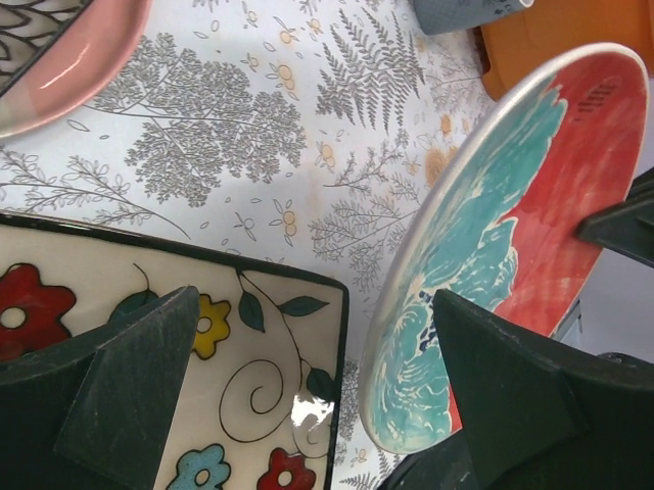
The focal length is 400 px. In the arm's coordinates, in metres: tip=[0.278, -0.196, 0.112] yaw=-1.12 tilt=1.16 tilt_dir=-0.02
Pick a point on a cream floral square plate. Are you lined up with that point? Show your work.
Cream floral square plate: pixel (255, 419)
Where the gripper would land if lowered vertically: (206, 292)
Gap right in the picture ≈ 0.037 m
Gap up in the picture ≈ -0.073 m
Picture right, in the arm's axes = (cos(yaw), sin(yaw)) = (cos(-1.12), sin(-1.12)) = (0.436, -0.900)
Picture up, in the arm's axes = (-sin(yaw), cos(yaw)) = (0.900, 0.436)
Move = gap right · picture right + gap up · picture up = 0.037 · (0.436, -0.900) + (-0.073) · (0.900, 0.436) = (-0.050, -0.065) m
New position = tip + move = (0.278, -0.196) + (-0.050, -0.065) = (0.228, -0.261) m
Distance to move = √((-0.050)² + (-0.065)²) = 0.082 m
Lined up (within 0.02 m)? 0.082 ≥ 0.02, so no
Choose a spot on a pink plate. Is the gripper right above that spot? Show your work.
Pink plate: pixel (98, 43)
Where the gripper would land if lowered vertically: (206, 292)
Gap right in the picture ≈ -0.056 m
Gap up in the picture ≈ 0.111 m
Picture right, in the arm's axes = (cos(yaw), sin(yaw)) = (cos(-1.12), sin(-1.12)) = (0.436, -0.900)
Picture up, in the arm's axes = (-sin(yaw), cos(yaw)) = (0.900, 0.436)
Move = gap right · picture right + gap up · picture up = -0.056 · (0.436, -0.900) + 0.111 · (0.900, 0.436) = (0.075, 0.099) m
New position = tip + move = (0.278, -0.196) + (0.075, 0.099) = (0.353, -0.097) m
Distance to move = √(0.075² + 0.099²) = 0.124 m
Lined up (within 0.02 m)? 0.124 ≥ 0.02, so no
